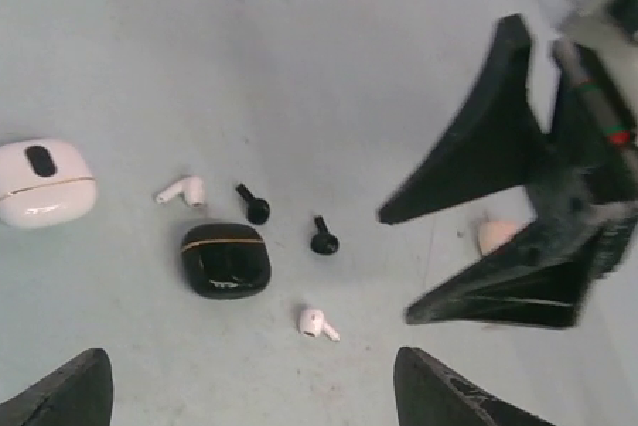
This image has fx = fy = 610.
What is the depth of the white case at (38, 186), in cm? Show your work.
Actual size ~ 4.4 cm
Edge pixels: (28, 140), (48, 225)
Apparent size = sqrt((48 - 28)**2 + (225 - 140)**2) = 87 px
Depth = focal length * actual size / apparent size = 610 * 4.4 / 87 = 30.9 cm
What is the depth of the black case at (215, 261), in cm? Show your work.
Actual size ~ 5.2 cm
Edge pixels: (181, 261), (269, 261)
Apparent size = 269 - 181 = 88 px
Depth = focal length * actual size / apparent size = 610 * 5.2 / 88 = 36.0 cm
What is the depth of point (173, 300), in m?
0.34
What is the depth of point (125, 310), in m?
0.32
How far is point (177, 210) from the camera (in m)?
0.36
